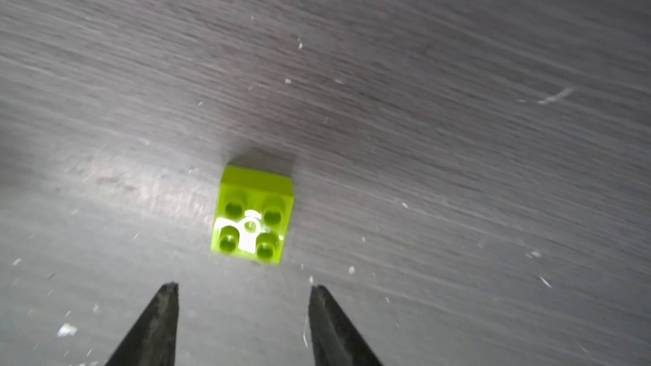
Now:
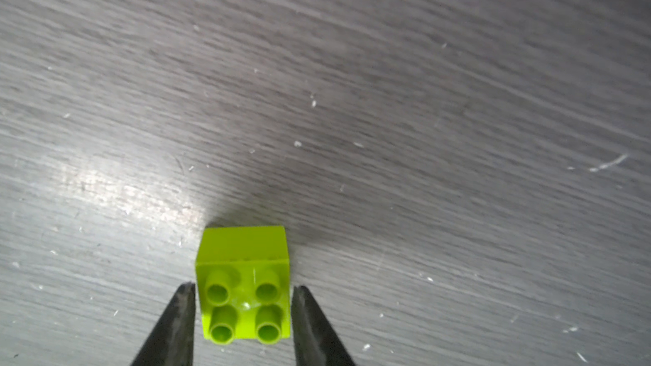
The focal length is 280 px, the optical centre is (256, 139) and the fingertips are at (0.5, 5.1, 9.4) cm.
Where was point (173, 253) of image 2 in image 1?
[185, 180]
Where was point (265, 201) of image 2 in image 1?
[261, 133]
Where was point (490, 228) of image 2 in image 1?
[455, 156]
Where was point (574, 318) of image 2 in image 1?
[535, 242]
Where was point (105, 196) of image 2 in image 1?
[129, 128]
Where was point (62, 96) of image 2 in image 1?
[96, 42]
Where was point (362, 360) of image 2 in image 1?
[347, 282]
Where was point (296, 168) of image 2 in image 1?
[287, 103]
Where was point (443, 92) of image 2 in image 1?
[408, 34]
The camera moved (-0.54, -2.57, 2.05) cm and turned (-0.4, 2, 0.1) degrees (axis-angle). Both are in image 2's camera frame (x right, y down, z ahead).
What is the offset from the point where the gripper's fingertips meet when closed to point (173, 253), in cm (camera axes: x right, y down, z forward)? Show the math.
Match in image 1: (185, 180)
Lens distortion: small
Corrected for the turn = (185, 180) rotated by (0.4, -2, -0.1) degrees = (175, 179)
Disparity in y = 179 − 253 = -74 px
Pixels from centre = 179 − 139 = 40 px
Depth = (focal length × move down − pixels from centre × move ahead) / disparity = (280 × (-2.57) − 40 × 2.05) / (-74) = (-719.6 − 82) / (-74) = -801.6 / (-74) = 10.8 cm
Right of the camera ≈ -3.2 cm
Down from the camera ≈ 4.1 cm
From the fingertips = (right, down, depth) − fingertips = (-3.2, 4.1, 10.8) − (0.5, 5.1, 9.4) = (-3.7, -1.0, 1.4) cm
If I closed now, would that point be between the fingertips? no
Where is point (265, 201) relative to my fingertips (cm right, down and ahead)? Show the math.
Match in image 1: (261, 133)
Lens distortion: small
Corrected for the turn = (261, 133) rotated by (0.4, -2, -0.1) degrees = (251, 131)
Disparity in y = 131 − 201 = -70 px
Pixels from centre = 131 − 139 = -8 px
Depth = (focal length × move down − pixels from centre × move ahead) / disparity = (280 × (-2.57) − (-8) × 2.05) / (-70) = (-719.6 − (-16.4)) / (-70) = -703.2 / (-70) = 10.0 cm
Right of the camera = (x − centre x) × depth / focal length = (265 − 256) × 10.0 / 280 = 0.3 cm
Down from the camera = (y − centre y) × depth / focal length = (201 − 139) × 10.0 / 280 = 2.2 cm
From the fingertips = (right, down, depth) − fingertips = (0.3, 2.2, 10.0) − (0.5, 5.1, 9.4) = (-0.2, -2.9, 0.6) cm
If I closed now, would that point be between the fingertips? no
